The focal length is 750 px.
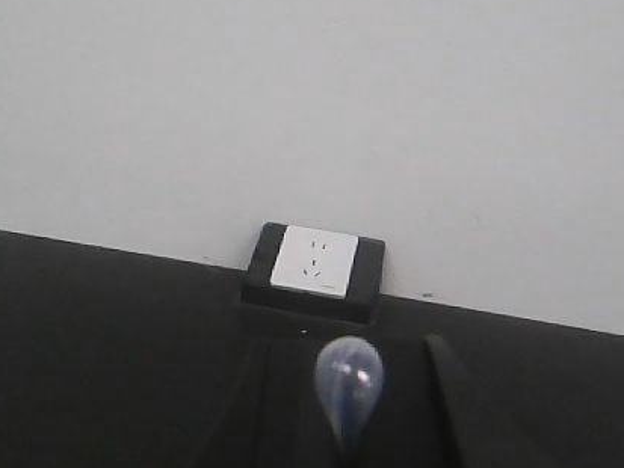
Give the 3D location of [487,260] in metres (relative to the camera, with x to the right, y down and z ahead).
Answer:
(0.205, 0.031, 0.863)

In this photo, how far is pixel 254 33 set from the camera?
82.8 cm

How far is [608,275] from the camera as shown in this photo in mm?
838

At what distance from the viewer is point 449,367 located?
0.109 m

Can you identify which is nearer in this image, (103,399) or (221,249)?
(103,399)

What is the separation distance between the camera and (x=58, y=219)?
95.8 centimetres

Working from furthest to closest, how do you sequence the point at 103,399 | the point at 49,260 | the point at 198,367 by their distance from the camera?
the point at 49,260, the point at 198,367, the point at 103,399

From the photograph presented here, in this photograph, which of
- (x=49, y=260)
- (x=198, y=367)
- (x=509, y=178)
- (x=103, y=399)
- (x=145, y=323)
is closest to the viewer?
(x=103, y=399)

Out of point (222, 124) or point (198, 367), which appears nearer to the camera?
point (198, 367)

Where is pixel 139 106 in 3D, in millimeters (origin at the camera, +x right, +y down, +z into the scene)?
(-204, -152, 885)

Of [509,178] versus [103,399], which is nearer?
[103,399]

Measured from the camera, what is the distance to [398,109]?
2.702 feet

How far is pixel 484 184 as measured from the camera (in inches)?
32.78

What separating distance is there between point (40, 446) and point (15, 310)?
0.239m

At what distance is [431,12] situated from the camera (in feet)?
2.565

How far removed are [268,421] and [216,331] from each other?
2.248ft

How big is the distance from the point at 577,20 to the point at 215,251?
0.497 metres

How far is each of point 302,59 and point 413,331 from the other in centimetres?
32.7

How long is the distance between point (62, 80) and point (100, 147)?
0.292 feet

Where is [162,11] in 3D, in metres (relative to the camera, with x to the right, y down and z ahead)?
(-0.170, -0.254, 0.842)

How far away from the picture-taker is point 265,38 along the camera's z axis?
82.8 centimetres

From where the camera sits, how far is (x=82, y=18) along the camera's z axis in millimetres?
864

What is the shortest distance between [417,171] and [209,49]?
27.6 centimetres
